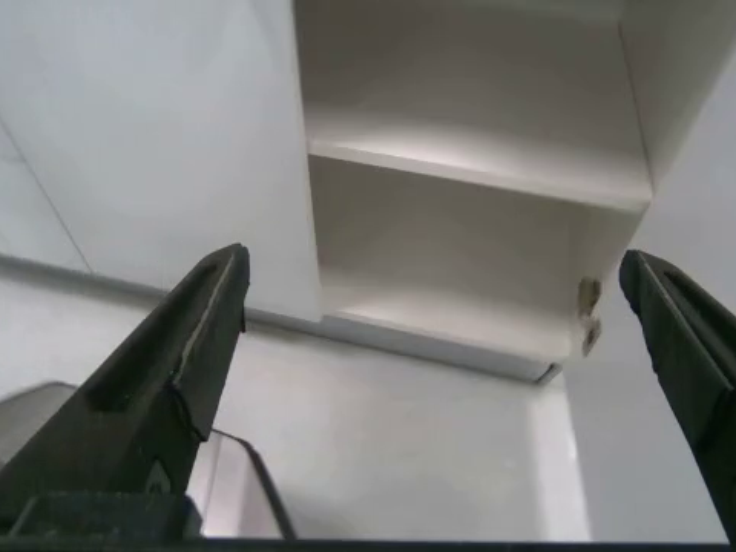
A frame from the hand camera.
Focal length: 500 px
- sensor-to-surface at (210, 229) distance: 28.3 inches
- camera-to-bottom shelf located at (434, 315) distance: 29.8 inches
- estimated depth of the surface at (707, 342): 3.5 inches
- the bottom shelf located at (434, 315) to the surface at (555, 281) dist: 8.1 inches
